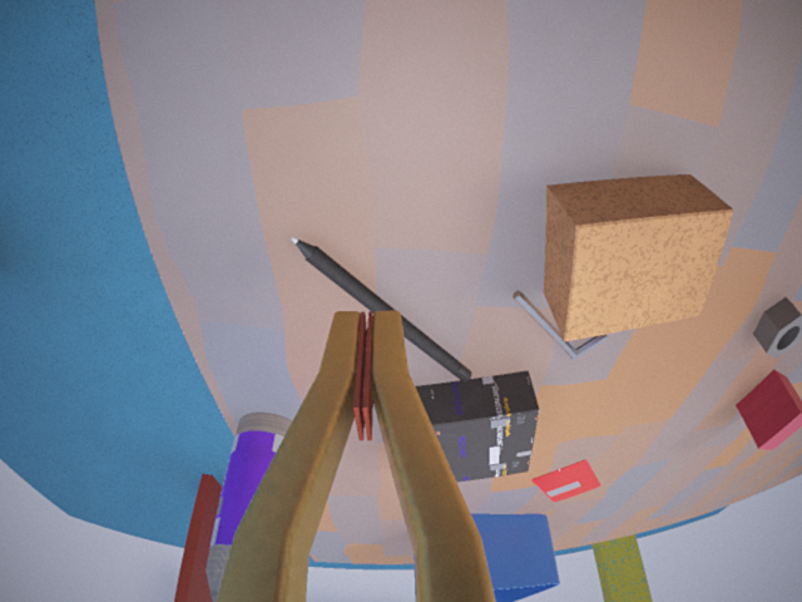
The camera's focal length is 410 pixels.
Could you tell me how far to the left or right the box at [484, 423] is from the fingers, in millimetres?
56 millimetres to the right, more or less.
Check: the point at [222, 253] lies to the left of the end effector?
yes
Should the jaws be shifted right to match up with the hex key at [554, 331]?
yes
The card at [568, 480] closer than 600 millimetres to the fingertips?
yes
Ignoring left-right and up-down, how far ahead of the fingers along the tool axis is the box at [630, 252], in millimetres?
Roughly 17 millimetres ahead of the tips.
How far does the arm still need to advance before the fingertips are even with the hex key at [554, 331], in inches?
About 1.8 inches, forward only.
